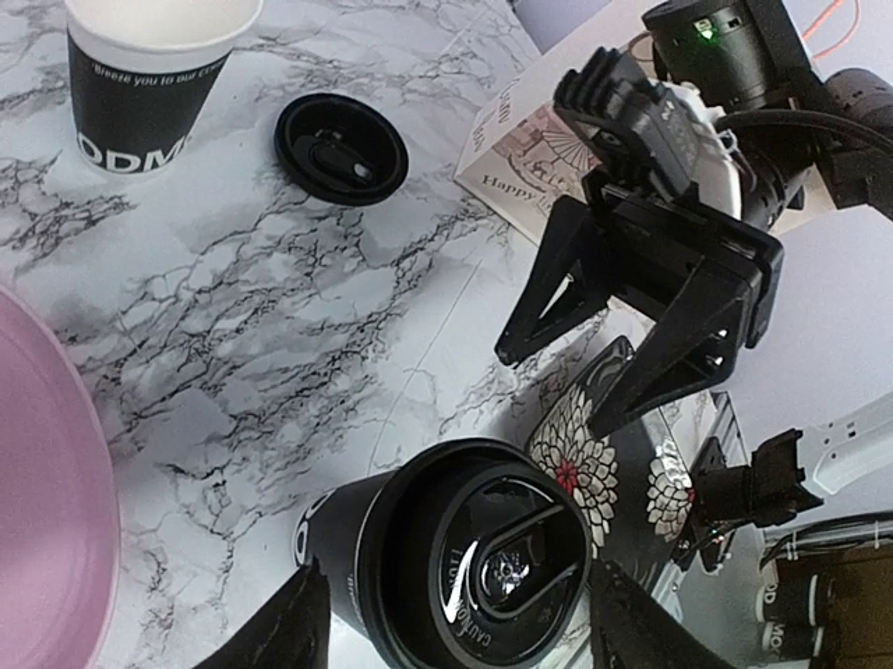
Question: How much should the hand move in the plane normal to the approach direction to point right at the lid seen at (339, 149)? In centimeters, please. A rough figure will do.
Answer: The in-plane displacement from the gripper axis to the lid seen at (339, 149) amounts to 8 centimeters left and 8 centimeters up.

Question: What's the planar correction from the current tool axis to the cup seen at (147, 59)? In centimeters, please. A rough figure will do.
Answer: The gripper should go 11 centimeters left and 13 centimeters up.

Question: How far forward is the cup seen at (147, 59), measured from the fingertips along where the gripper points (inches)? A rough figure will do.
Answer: Around 4 inches to go.

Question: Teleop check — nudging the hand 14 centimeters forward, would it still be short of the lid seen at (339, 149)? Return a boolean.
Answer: True

